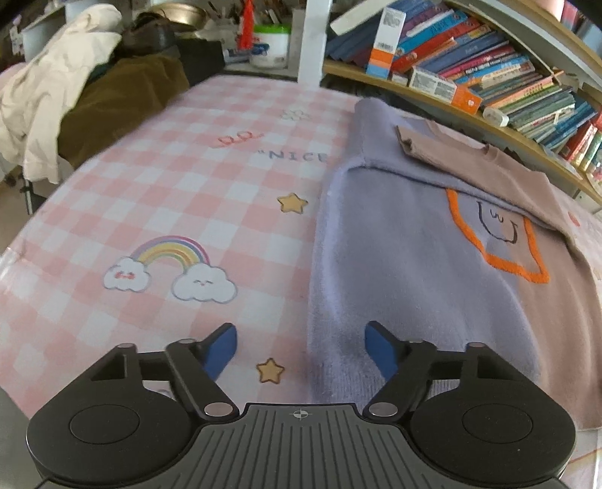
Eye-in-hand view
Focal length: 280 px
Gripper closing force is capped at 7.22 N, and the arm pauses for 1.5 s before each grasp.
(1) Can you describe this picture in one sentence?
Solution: A black gripper with blue fingertips is over a table with a pink checked cover, where a purple and brownish-pink garment is laid out in front of a shelf of books.
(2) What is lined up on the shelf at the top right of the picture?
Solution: A row of books
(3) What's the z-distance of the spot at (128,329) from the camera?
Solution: 6.0 in.
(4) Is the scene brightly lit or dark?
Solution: Brightly lit
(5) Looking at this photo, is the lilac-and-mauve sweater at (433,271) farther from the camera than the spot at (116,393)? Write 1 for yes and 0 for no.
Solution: 1
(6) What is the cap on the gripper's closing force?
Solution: The closing force is capped at 7.22 N.
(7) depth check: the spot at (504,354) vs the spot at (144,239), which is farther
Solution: The spot at (144,239).
